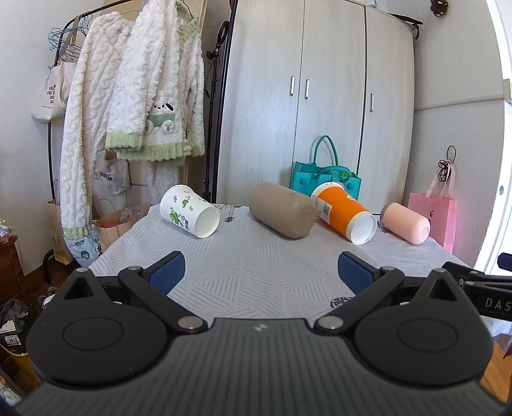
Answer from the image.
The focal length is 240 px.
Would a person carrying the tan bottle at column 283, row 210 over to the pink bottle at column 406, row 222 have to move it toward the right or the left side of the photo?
Right

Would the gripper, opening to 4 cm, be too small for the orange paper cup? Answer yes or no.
Yes

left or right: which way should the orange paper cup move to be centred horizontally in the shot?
Left

